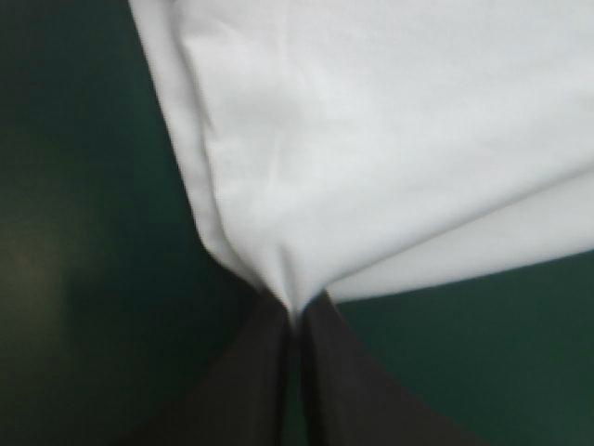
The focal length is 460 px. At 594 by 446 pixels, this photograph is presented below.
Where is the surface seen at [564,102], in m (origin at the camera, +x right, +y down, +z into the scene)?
(0.079, -0.029, 0.136)

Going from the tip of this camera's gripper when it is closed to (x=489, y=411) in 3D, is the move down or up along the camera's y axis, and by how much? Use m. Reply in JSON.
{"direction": "down", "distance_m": 0.034}

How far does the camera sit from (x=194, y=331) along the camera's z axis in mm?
130

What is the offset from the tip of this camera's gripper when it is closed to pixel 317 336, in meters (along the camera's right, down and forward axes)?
(0.003, -0.005, -0.030)

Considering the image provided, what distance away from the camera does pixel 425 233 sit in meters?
0.132

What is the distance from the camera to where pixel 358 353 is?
0.278 feet

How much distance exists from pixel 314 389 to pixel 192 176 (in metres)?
0.065

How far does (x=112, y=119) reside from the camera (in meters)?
0.121

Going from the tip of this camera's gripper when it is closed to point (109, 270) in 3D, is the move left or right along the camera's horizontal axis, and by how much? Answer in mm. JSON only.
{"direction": "left", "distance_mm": 51}

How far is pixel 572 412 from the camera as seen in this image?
0.489ft

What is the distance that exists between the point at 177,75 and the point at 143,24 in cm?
1.5

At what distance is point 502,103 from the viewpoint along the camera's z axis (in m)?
0.134

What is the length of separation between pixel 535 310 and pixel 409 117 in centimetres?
7.3

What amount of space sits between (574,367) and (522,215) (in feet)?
0.176

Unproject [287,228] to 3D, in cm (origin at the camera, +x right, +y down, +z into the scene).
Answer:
(-0.2, 0.8, 12.4)

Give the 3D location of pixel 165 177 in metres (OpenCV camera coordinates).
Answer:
(-0.035, -0.006, 0.125)

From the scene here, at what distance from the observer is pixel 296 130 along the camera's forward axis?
0.126 m

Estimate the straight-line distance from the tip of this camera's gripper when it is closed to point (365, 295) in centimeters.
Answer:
2.4

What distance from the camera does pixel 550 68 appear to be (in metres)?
0.136

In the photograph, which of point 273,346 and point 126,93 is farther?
point 126,93

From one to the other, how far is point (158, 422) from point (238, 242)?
0.063 meters

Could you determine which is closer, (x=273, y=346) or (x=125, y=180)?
(x=273, y=346)

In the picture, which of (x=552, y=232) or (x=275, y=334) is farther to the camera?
(x=552, y=232)

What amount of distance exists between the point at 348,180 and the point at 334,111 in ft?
0.064

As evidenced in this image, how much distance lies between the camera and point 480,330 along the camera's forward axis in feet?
0.465
